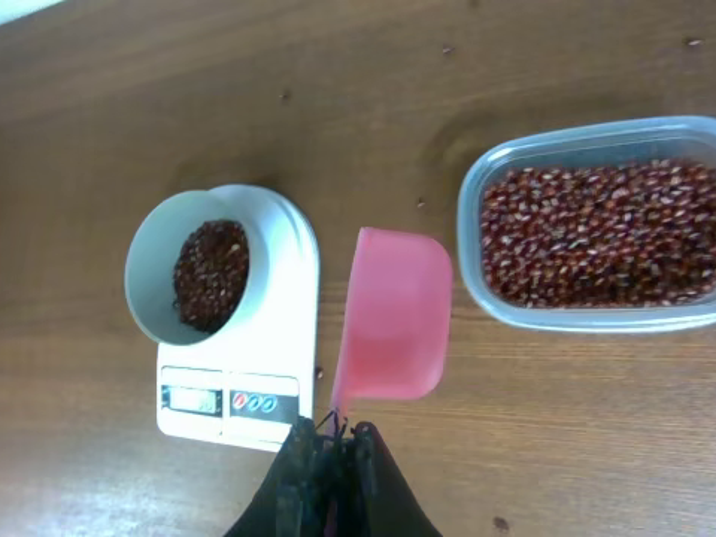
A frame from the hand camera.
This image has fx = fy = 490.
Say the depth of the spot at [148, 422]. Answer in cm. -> 45.9
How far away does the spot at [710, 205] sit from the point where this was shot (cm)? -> 28.9
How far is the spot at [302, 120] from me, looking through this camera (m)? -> 0.451
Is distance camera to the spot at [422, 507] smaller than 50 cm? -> yes
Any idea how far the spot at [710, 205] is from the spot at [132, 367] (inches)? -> 19.4
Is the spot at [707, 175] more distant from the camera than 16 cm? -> yes
